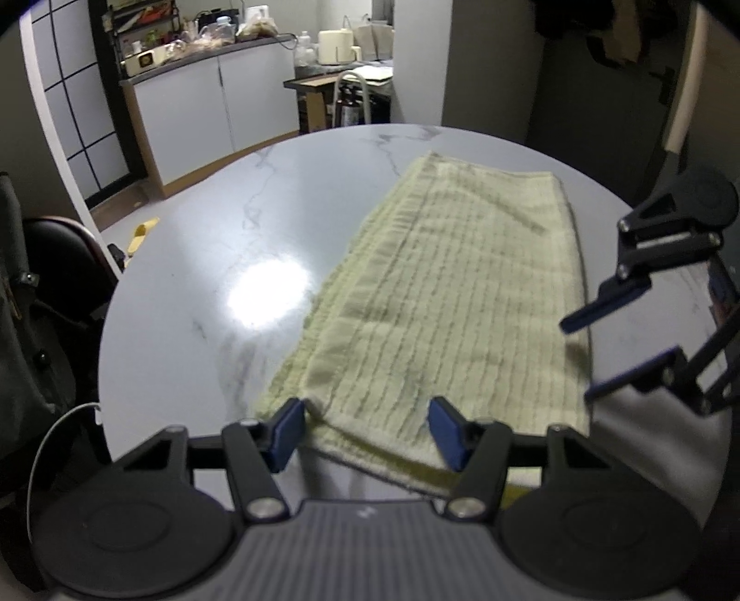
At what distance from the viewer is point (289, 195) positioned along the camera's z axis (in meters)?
0.30

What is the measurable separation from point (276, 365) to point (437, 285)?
0.375 ft

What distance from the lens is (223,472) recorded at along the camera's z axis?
146 mm

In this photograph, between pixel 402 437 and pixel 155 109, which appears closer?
pixel 402 437

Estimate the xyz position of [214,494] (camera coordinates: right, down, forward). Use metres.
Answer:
(-0.073, 0.082, 0.138)

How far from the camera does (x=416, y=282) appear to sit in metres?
0.22

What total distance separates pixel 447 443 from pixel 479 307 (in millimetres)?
116

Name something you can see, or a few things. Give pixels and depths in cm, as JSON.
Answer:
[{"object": "towel", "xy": [444, 296], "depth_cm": 21.4}]

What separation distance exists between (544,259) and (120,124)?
2.43 m

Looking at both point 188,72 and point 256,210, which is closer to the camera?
point 256,210

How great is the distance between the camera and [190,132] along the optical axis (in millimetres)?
1498

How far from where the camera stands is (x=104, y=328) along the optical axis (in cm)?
20.2

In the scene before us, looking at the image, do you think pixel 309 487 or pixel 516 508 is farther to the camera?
pixel 309 487

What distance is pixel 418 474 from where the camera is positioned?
14.7 centimetres

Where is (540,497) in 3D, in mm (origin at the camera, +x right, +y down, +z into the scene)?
(35, 35, 56)

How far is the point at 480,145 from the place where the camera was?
399 millimetres

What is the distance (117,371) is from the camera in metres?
0.18

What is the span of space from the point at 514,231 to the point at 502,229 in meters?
0.01
